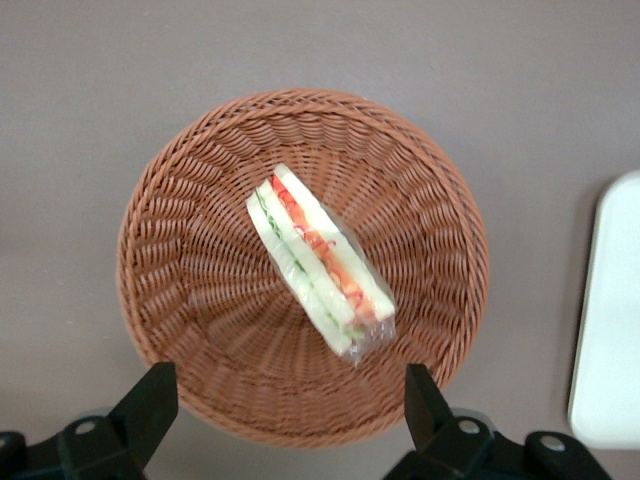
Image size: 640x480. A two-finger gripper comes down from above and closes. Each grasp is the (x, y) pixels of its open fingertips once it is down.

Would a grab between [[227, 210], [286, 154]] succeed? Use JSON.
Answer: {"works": false, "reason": "off_balance"}

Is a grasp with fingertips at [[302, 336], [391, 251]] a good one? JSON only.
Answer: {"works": true}

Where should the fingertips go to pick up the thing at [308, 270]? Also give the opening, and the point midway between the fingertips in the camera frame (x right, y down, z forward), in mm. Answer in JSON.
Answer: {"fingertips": [[297, 315], [369, 247]], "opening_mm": 68, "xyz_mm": [7, 24, 259]}

